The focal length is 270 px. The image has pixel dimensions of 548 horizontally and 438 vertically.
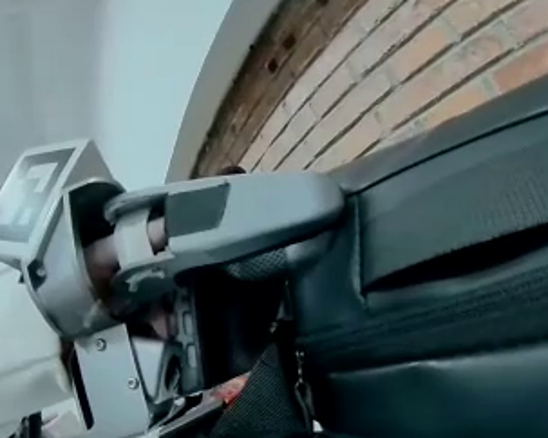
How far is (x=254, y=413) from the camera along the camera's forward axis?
0.331 ft

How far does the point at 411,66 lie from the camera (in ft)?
1.325

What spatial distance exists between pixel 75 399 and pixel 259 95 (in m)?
0.743

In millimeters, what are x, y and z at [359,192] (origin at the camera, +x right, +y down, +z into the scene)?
(38, -13, 124)

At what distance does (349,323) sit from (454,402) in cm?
5.4

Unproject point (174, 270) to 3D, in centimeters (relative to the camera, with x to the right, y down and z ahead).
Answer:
(-4.4, 2.1, 11.7)

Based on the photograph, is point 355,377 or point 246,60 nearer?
point 355,377

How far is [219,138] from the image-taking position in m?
0.928

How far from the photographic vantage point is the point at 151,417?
0.096 meters

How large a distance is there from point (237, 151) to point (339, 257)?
79.3 centimetres

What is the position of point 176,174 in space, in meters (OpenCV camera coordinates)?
(-0.360, -0.172, 1.036)

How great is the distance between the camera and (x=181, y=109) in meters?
0.772

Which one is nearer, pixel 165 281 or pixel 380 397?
pixel 380 397

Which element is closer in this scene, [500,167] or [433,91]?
[500,167]

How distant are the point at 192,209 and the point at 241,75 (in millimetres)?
758

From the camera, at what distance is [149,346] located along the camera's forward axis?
0.110 meters

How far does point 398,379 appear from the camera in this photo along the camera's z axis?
0.286 ft

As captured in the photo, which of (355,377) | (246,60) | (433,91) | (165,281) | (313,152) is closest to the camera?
(355,377)

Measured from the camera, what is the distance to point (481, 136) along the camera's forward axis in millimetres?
86

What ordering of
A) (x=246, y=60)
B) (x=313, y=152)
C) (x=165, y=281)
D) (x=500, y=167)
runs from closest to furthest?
(x=500, y=167), (x=165, y=281), (x=313, y=152), (x=246, y=60)

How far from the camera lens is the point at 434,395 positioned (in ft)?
0.249

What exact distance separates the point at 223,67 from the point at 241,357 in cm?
71.0

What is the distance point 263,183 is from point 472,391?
0.386ft
